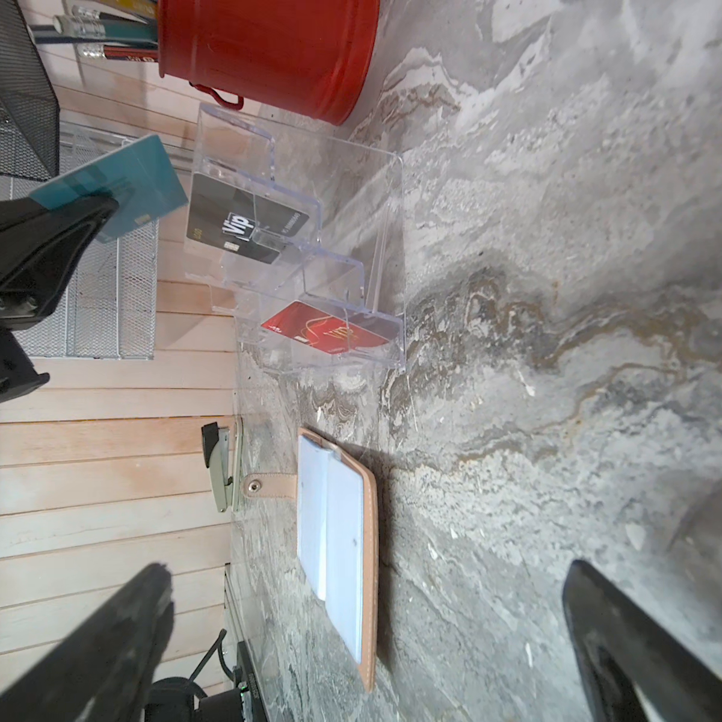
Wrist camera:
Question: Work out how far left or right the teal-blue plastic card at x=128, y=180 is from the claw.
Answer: 10.6 centimeters to the left

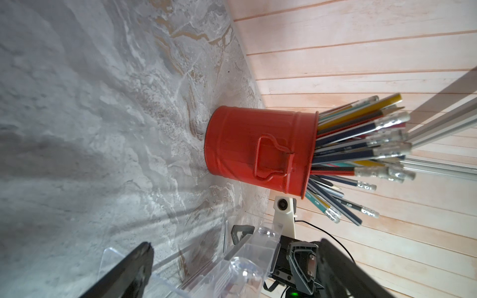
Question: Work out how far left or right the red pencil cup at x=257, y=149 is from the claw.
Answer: 2.5 centimeters to the right

